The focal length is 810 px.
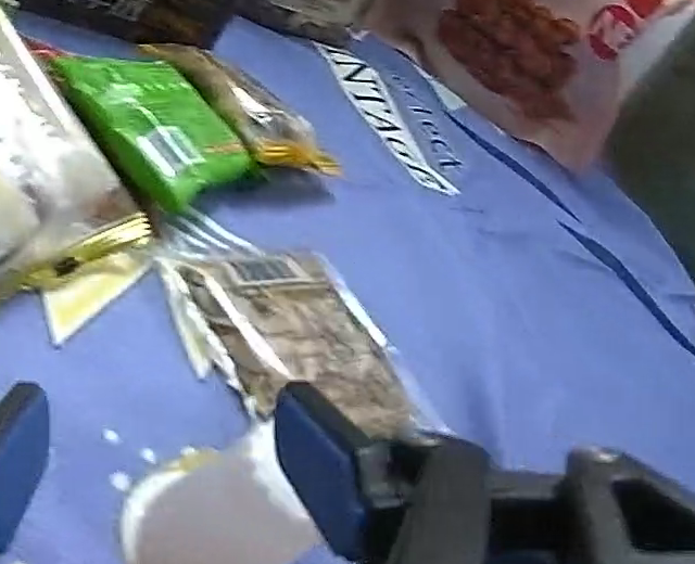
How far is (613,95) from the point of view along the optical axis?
1.953ft

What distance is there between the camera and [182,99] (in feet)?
0.966

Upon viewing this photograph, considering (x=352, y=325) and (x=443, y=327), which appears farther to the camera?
(x=443, y=327)

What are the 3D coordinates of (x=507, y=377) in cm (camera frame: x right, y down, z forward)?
(7.0, 4.2, 34.7)

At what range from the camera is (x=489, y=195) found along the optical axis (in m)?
0.480

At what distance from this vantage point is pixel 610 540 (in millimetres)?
78

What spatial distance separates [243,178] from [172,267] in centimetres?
7.8

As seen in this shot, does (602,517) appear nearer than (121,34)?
Yes

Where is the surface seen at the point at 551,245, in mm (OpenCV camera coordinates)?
(128, -21, 494)

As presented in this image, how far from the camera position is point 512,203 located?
1.623ft

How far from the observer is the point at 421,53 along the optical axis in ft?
1.969

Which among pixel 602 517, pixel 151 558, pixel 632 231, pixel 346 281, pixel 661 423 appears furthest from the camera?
pixel 632 231

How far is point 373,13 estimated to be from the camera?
0.614 metres

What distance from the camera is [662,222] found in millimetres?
737

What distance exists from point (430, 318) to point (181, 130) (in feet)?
0.431

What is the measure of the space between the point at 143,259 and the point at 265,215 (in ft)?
0.241

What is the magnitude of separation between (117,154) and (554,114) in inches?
16.70

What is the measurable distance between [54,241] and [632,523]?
16.9 centimetres

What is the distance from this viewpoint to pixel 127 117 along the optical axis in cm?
25.9

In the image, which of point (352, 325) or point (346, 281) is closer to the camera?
point (352, 325)

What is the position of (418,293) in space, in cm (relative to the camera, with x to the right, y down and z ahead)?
(3.1, 0.5, 34.8)

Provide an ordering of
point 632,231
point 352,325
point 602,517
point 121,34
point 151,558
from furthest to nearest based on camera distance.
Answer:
1. point 632,231
2. point 121,34
3. point 352,325
4. point 151,558
5. point 602,517

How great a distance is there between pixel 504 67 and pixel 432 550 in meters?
0.544
